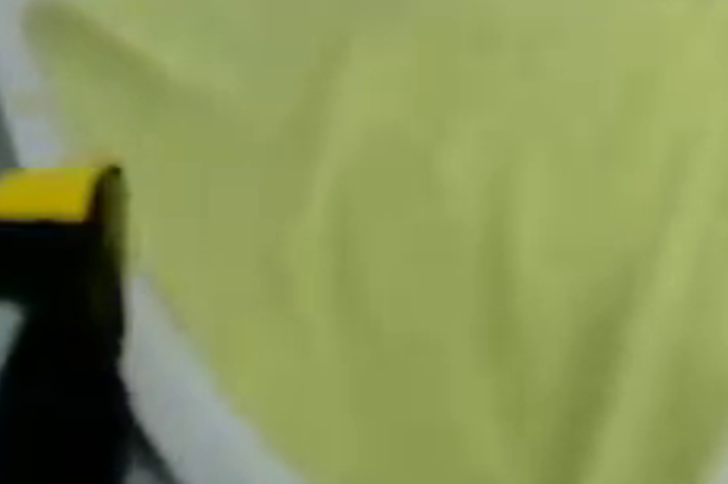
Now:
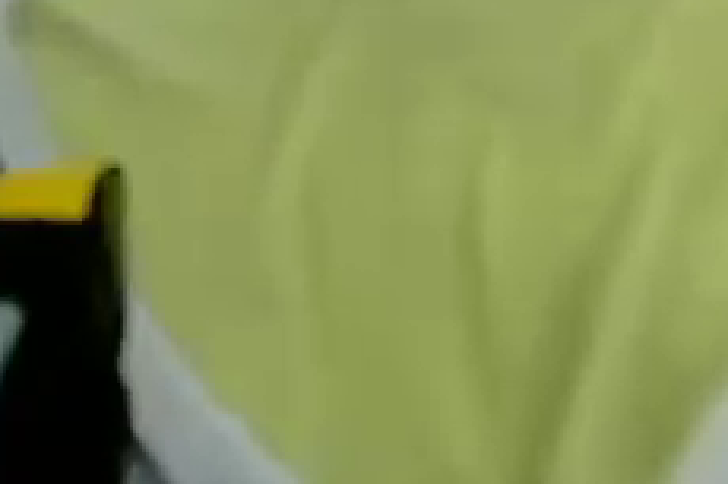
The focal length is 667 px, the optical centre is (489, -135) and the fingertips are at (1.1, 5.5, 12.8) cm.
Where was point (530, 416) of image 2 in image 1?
[560, 420]
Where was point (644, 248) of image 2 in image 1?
[677, 260]
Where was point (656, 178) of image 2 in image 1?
[688, 196]
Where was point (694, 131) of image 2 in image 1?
[726, 151]
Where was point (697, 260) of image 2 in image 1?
out of view
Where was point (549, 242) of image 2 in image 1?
[579, 251]
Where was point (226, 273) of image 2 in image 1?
[248, 281]
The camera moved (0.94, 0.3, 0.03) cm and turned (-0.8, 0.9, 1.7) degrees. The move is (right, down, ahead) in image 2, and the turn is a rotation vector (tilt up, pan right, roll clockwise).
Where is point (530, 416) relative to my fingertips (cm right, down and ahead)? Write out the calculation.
In image 1: (560, 420)
Lens distortion: too large to triangulate
Depth by eye ≈ 13.0 cm
Right of the camera ≈ 1.1 cm
Down from the camera ≈ 14.4 cm
From the fingertips = (right, down, depth) − fingertips = (1.1, 14.4, 13.0) − (1.1, 5.5, 12.8) = (0.0, 8.9, 0.2) cm
Between the fingers? no
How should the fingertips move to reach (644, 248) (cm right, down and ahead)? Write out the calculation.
In image 1: (677, 260)
Lens distortion: too large to triangulate
Depth by eye ≈ 16.5 cm
Right of the camera ≈ 4.4 cm
Down from the camera ≈ 11.0 cm
From the fingertips = (right, down, depth) − fingertips = (4.4, 11.0, 16.5) − (1.1, 5.5, 12.8) = (3.3, 5.5, 3.7) cm
Between the fingers? no
